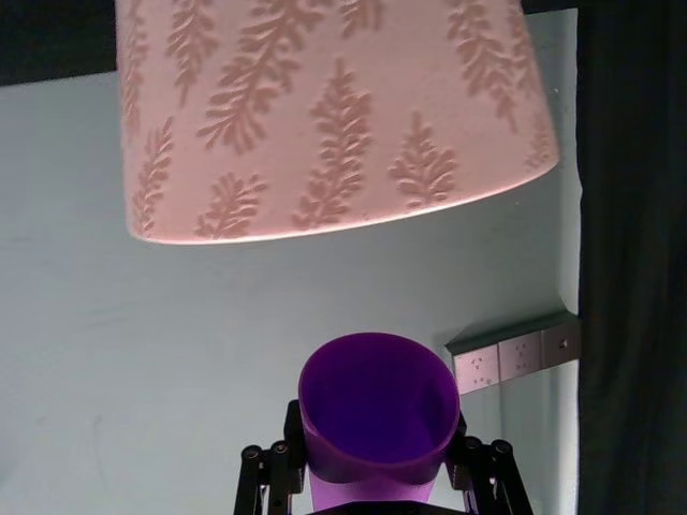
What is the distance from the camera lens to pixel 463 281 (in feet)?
1.867

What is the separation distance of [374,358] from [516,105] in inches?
3.95

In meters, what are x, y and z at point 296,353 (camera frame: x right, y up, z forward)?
(-0.058, -0.121, 0.535)

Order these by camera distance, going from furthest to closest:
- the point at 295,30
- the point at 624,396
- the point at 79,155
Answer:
the point at 624,396
the point at 79,155
the point at 295,30

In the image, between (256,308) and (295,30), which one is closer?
(295,30)

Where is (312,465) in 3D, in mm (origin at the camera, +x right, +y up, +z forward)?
(-10, -66, 135)

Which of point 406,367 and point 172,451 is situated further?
point 172,451

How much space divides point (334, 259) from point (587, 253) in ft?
1.192

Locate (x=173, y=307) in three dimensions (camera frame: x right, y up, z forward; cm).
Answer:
(-19.5, -5.7, 48.6)

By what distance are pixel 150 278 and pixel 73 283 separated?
80mm

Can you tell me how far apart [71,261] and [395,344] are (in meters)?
0.435

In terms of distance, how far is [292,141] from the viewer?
71mm

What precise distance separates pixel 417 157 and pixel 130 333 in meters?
0.492

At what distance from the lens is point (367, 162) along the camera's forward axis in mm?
72

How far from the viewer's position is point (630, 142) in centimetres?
53.8

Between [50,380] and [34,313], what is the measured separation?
79mm

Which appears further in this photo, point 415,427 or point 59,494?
point 59,494

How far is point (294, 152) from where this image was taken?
72 mm

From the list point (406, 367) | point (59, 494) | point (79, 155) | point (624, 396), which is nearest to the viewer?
point (406, 367)

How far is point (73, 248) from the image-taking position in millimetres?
450

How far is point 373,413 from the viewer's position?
0.159 m

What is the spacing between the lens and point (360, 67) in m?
0.071

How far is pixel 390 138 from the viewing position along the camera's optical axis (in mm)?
73
